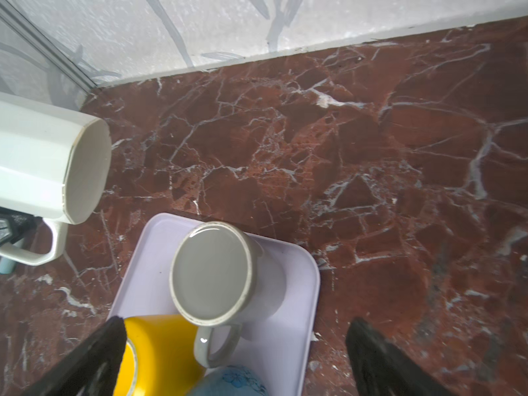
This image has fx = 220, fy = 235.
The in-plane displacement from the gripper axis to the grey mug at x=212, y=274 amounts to 1 cm left and 4 cm down.
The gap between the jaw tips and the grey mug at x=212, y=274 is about 9 cm.
